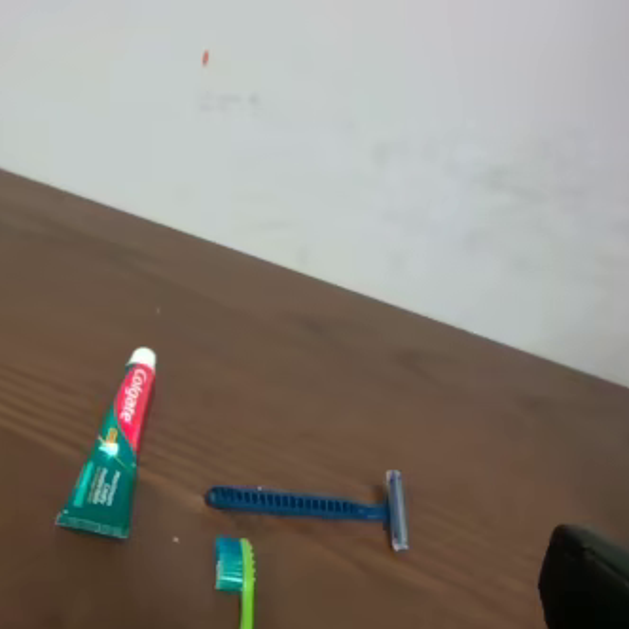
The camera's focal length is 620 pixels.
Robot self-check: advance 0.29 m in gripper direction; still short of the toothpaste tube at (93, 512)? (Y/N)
N
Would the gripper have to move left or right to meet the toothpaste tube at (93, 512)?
Confirmed: left.
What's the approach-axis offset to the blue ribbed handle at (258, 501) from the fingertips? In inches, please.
Looks like 7.6 in.
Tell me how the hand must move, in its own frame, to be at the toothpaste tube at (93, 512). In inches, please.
The hand-frame displacement from the fingertips to the toothpaste tube at (93, 512) is 2.7 in to the left, 5.2 in down and 6.2 in forward.
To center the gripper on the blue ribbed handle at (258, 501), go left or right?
Easy: right.
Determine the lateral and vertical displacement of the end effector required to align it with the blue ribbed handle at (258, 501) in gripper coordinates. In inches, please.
It's 0.5 in to the right and 6.0 in down in the gripper's frame.
